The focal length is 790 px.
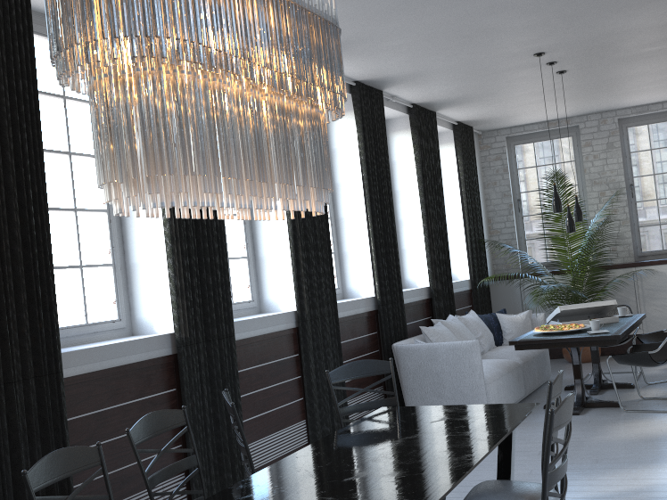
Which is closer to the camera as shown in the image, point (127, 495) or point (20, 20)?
point (20, 20)

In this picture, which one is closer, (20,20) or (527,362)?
(20,20)

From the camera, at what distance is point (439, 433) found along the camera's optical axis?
3572 millimetres

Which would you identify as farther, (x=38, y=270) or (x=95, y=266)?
(x=95, y=266)

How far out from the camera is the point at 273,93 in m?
2.46

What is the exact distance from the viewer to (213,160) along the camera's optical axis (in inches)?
83.7

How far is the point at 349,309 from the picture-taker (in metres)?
7.17

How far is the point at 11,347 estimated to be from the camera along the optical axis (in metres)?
3.74

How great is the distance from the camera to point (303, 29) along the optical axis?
101 inches

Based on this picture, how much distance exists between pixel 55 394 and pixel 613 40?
5740mm

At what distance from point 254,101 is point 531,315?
7305mm

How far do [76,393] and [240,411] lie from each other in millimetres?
1448

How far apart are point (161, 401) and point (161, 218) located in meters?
1.13

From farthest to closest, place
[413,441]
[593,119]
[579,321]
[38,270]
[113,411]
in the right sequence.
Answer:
[593,119] > [579,321] > [113,411] > [38,270] > [413,441]

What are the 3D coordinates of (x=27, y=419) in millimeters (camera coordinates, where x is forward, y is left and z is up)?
(3804, 1474, -815)

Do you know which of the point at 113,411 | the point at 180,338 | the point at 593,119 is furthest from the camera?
the point at 593,119

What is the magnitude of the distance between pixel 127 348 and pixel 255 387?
1348 mm

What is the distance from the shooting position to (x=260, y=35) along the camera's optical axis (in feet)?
7.58

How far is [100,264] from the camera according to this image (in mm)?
4907

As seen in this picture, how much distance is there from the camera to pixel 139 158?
203cm

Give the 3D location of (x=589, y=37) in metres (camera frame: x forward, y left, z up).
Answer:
(7.01, -2.27, 1.88)

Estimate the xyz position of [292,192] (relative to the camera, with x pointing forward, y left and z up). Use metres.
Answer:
(2.53, 0.13, 0.19)

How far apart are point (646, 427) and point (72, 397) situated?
14.5 feet
